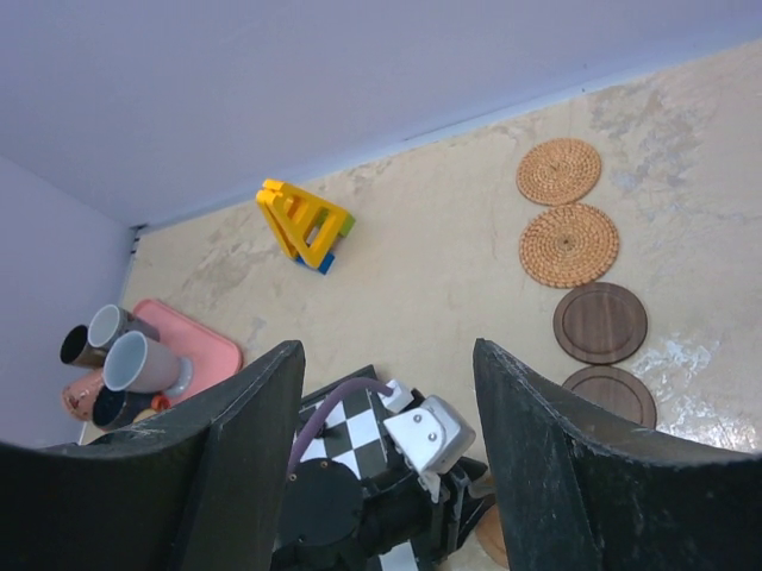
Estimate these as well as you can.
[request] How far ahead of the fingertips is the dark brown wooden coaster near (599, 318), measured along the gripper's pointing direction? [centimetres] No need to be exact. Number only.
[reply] 21
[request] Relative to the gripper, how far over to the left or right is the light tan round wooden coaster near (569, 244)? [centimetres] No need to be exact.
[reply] right: 20
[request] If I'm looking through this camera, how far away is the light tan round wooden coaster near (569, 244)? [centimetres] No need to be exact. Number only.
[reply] 53
